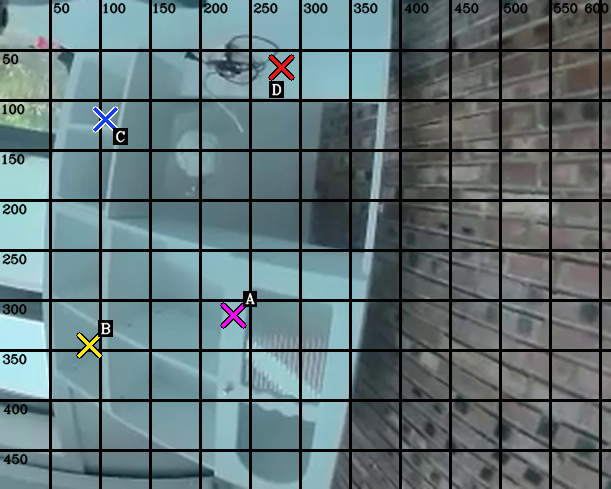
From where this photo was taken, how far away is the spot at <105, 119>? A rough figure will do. 35 in
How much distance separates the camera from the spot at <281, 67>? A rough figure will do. 29 in
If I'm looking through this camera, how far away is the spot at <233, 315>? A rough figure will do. 26 in
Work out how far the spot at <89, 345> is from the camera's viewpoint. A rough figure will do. 42 in
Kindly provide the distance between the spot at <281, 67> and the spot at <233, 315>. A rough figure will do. 26 in
